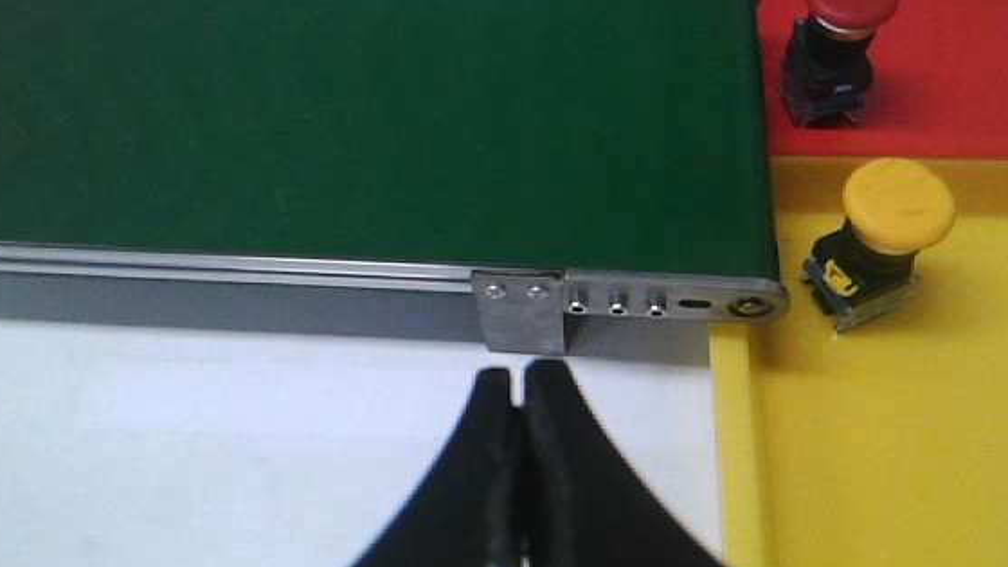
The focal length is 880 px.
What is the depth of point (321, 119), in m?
0.363
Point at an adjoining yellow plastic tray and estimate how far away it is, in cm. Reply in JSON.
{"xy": [909, 454], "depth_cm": 34.4}
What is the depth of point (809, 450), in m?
0.347
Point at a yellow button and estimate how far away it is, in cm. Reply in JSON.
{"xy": [899, 204], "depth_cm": 31.7}
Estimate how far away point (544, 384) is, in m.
0.105
